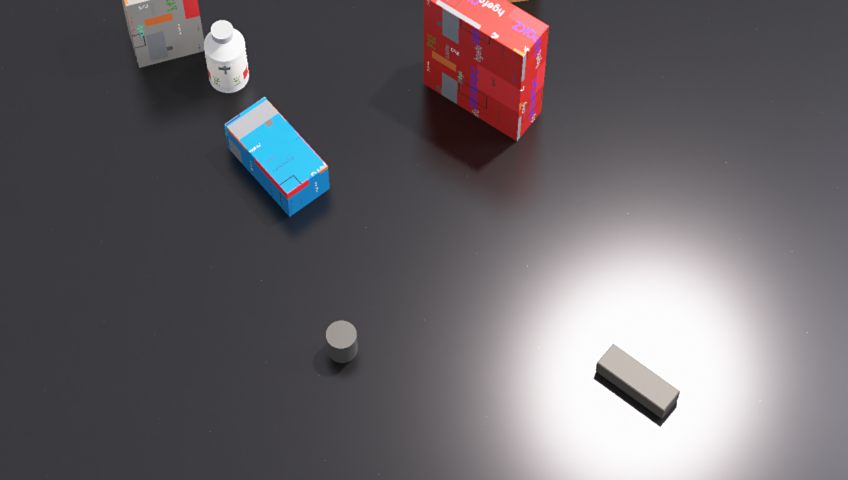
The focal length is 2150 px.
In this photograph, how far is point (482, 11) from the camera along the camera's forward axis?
2.809 metres

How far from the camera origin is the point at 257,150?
2890 millimetres

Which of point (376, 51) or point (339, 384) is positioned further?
point (376, 51)

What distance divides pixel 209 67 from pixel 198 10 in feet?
0.263

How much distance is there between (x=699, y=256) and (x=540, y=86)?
0.314 metres

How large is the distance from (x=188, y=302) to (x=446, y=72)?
472 millimetres

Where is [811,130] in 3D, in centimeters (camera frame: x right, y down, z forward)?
(53.6, -15.1, 297.7)

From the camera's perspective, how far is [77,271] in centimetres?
287.7

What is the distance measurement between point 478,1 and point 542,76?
153 millimetres

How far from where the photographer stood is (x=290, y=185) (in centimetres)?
286.5

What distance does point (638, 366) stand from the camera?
278.2 cm

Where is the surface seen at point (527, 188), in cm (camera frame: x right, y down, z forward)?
(14.1, -7.0, 293.5)

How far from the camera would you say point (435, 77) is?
2.975m

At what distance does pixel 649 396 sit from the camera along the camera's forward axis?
9.065 feet

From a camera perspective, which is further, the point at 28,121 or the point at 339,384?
the point at 28,121

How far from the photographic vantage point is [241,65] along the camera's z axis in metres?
2.963
